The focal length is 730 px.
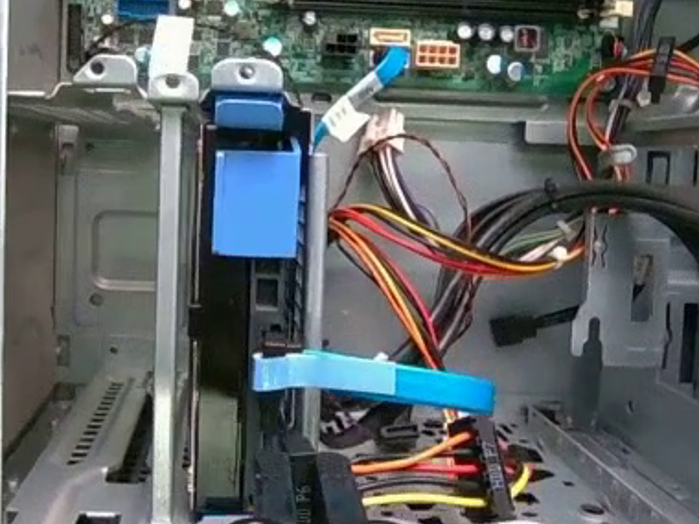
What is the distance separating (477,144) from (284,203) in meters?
0.18

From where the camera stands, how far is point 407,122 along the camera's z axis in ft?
1.09

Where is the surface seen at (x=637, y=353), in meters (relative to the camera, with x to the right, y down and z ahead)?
(0.112, 0.035, 0.306)

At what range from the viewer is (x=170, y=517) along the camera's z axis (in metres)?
0.19

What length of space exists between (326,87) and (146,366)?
0.15 m

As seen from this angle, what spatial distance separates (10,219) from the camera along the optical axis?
240 mm

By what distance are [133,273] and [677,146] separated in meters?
0.23

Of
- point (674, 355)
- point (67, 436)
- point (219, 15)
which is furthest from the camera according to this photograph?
point (674, 355)

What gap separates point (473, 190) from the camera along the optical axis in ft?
1.12

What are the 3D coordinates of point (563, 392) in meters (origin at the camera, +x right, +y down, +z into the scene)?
(0.101, 0.061, 0.367)

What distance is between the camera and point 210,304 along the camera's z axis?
0.18 meters

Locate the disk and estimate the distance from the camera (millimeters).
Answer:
(252, 205), 177 millimeters

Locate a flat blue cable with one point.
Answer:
(376, 385)

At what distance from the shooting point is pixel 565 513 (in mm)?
264

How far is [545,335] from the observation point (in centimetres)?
36.1

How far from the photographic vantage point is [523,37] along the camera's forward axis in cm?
31.9

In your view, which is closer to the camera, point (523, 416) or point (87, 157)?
point (87, 157)

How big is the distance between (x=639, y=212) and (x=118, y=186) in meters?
0.21

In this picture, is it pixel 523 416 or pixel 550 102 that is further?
pixel 523 416
